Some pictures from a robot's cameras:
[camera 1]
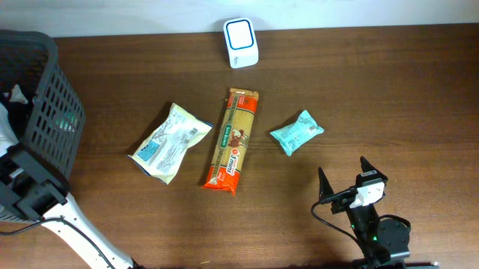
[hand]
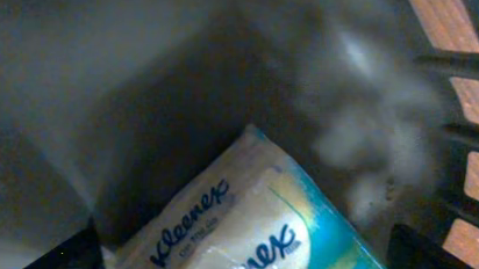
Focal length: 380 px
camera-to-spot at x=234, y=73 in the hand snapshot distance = 3.9 in
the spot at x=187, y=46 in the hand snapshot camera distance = 3.6 in
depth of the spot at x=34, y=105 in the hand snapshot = 3.3 in
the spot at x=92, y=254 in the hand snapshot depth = 3.7 in
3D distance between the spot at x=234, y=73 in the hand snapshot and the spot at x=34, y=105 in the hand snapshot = 1.9 in
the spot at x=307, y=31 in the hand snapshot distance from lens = 4.1 in
